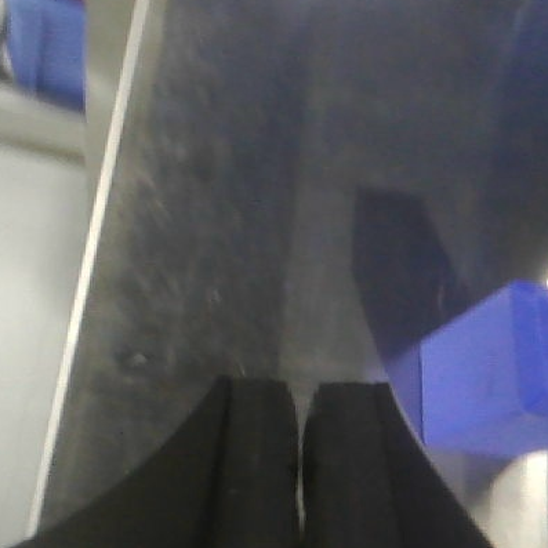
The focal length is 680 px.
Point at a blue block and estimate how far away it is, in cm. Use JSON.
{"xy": [530, 372], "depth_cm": 20.9}
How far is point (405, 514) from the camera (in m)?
0.082
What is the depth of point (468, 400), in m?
0.234
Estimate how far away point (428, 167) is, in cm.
32.7
